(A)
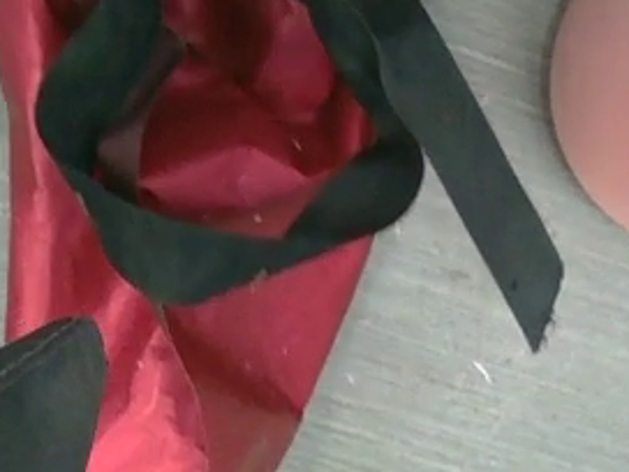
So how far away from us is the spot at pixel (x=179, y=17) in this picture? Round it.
28 centimetres.
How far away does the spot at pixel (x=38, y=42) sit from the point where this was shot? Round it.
28 centimetres.
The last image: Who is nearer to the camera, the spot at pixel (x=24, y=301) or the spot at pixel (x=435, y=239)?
The spot at pixel (x=24, y=301).
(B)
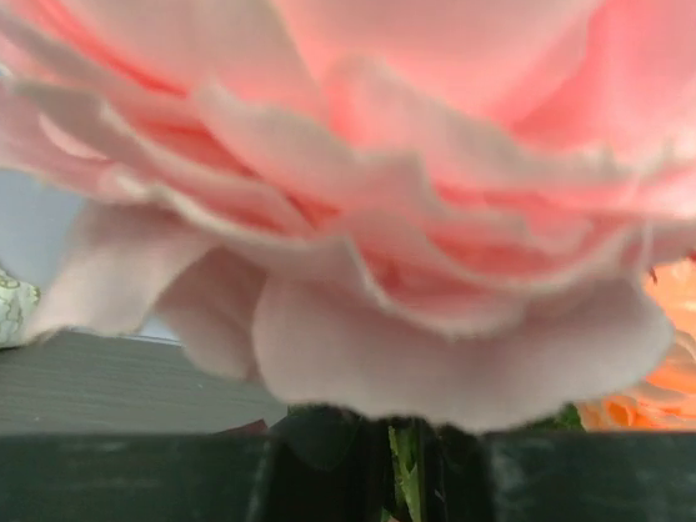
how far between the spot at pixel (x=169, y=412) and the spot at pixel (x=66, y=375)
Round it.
15 centimetres.
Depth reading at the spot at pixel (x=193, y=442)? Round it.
3 centimetres.
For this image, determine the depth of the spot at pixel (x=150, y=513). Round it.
3 centimetres.
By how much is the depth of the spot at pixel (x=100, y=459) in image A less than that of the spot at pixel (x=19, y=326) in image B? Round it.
41 centimetres.
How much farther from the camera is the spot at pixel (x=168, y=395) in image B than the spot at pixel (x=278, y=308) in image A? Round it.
37 centimetres.
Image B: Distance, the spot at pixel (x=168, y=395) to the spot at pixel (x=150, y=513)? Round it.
69 centimetres.
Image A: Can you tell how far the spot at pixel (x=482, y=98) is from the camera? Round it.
35 centimetres.
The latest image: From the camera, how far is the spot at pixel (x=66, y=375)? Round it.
70 centimetres.
